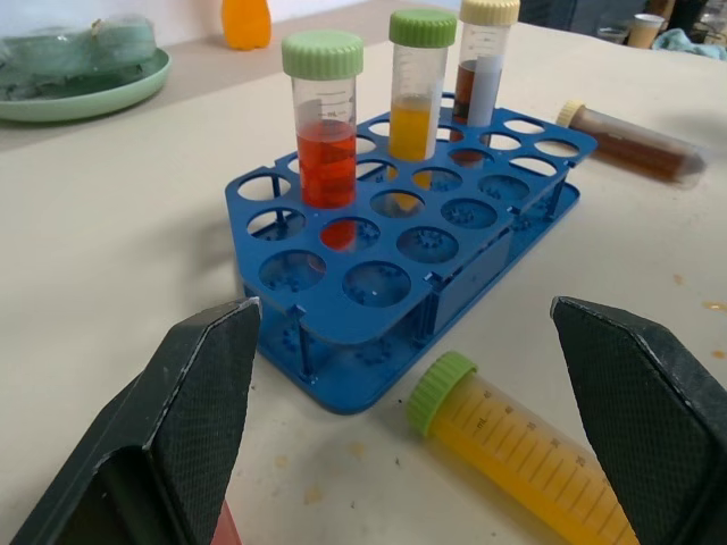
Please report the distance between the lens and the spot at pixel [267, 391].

Seen from the camera, the spot at pixel [267, 391] lies at a depth of 19.6 centimeters.

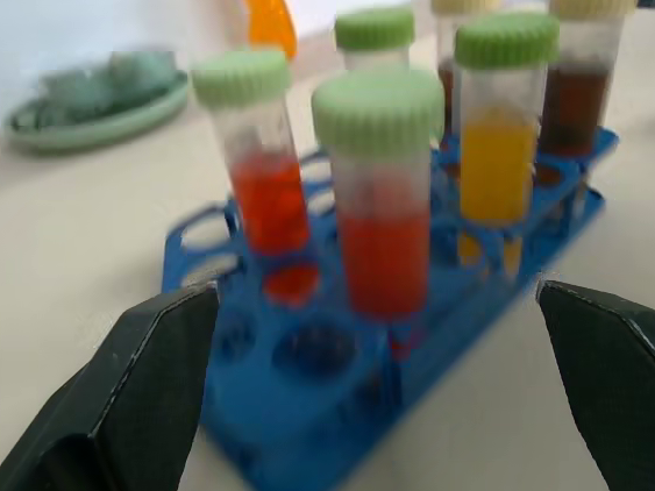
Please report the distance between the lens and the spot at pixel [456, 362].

Seen from the camera, the spot at pixel [456, 362] lies at a depth of 18.7 centimeters.

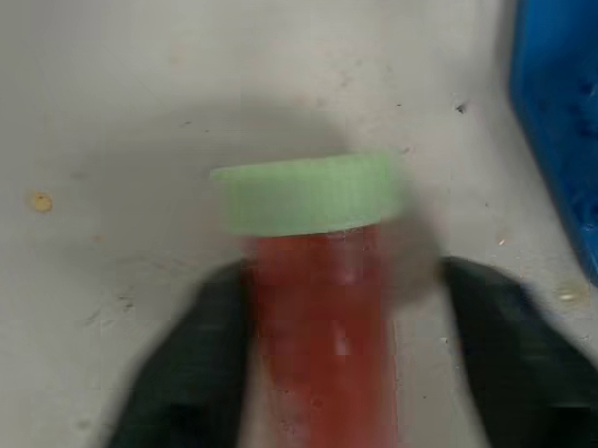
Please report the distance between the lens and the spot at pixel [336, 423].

Seen from the camera, the spot at pixel [336, 423] lies at a depth of 9.4 centimeters.

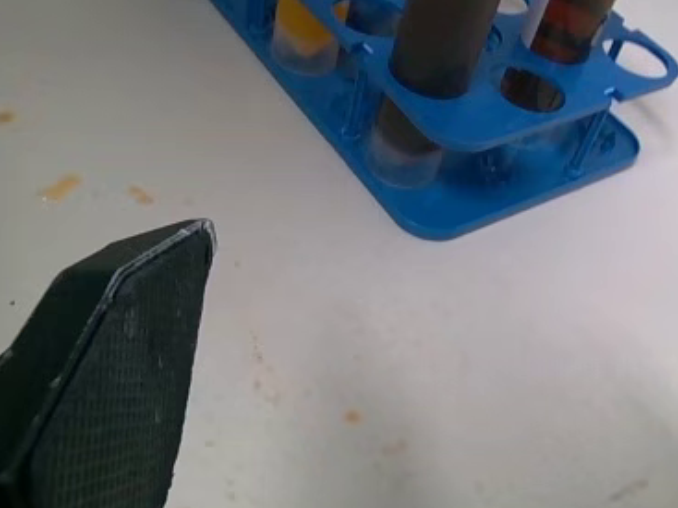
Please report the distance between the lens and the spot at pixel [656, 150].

Seen from the camera, the spot at pixel [656, 150] lies at a depth of 31.3 centimeters.

